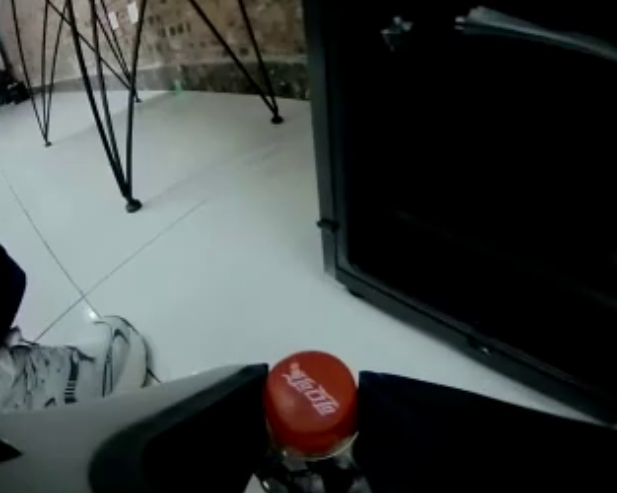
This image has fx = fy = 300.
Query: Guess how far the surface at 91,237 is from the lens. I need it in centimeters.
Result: 49.8 centimeters
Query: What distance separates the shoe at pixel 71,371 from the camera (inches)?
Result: 8.8 inches
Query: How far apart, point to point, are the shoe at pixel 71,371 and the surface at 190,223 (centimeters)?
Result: 30.6 centimeters
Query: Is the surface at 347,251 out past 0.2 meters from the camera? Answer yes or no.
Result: yes
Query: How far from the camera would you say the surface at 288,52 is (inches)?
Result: 31.6 inches
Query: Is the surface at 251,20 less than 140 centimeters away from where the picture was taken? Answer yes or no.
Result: yes
